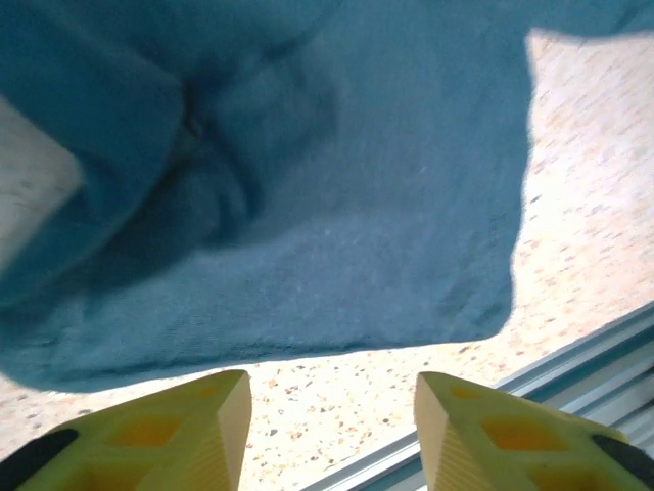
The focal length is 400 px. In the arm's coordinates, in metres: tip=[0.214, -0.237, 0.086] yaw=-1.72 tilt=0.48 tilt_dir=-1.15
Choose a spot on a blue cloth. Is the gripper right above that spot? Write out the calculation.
Blue cloth: at (302, 168)
Going straight down, the gripper lands at: (260, 295)
Error right in the picture ≈ 0.017 m
Error up in the picture ≈ 0.049 m
Picture right, in the arm's axes = (cos(yaw), sin(yaw)) = (cos(-1.72), sin(-1.72)) = (-0.149, -0.989)
Picture up, in the arm's axes = (-sin(yaw), cos(yaw)) = (0.989, -0.149)
Move = error right × picture right + error up × picture up = 0.017 × (-0.149, -0.989) + 0.049 × (0.989, -0.149) = (0.046, -0.024) m
Goal = tip + move = (0.214, -0.237) + (0.046, -0.024) = (0.260, -0.261) m
Length of the move = √(0.046² + (-0.024)²) = 0.052 m
Lined up (within 0.02 m)? 0.052 ≥ 0.02, so no
